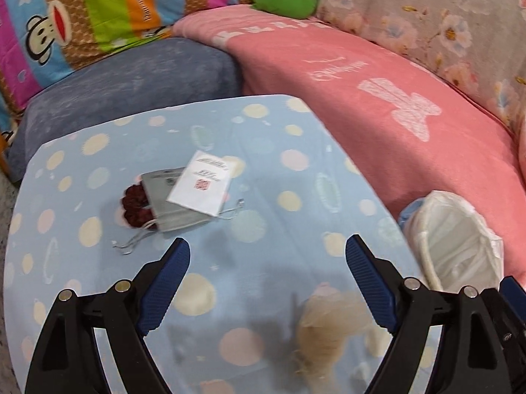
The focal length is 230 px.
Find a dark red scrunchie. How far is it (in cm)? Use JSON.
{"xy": [134, 206], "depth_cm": 26.0}
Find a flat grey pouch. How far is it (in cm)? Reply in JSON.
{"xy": [169, 205], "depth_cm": 26.7}
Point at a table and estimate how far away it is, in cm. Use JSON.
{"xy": [265, 201], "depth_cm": 31.8}
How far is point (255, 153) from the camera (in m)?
0.38
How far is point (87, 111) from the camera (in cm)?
42.3
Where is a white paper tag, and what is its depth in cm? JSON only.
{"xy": [202, 182], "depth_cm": 30.6}
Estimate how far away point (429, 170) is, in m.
0.38
